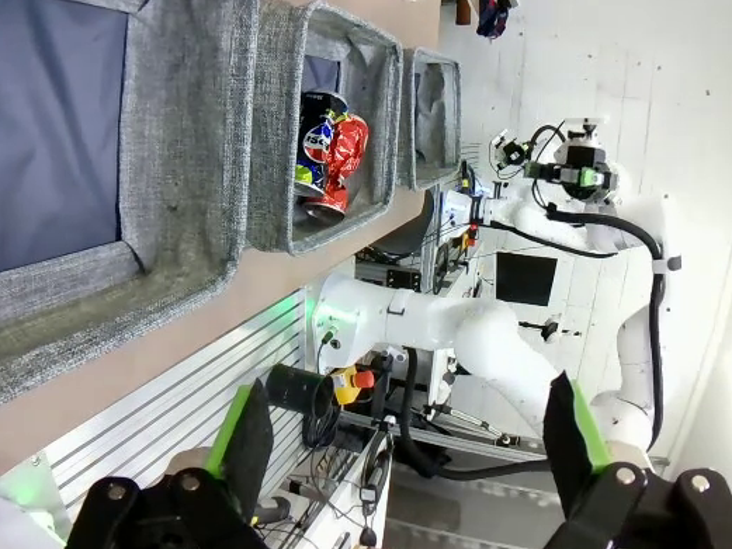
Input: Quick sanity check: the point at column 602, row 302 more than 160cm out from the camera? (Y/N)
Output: Y
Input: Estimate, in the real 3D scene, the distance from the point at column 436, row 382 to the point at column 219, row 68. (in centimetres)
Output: Approx. 202.0cm
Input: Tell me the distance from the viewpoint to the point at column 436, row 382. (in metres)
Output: Approx. 2.191m
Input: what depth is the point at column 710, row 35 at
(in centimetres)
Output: Approx. 261.9cm
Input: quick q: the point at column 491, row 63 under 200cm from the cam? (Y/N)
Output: N
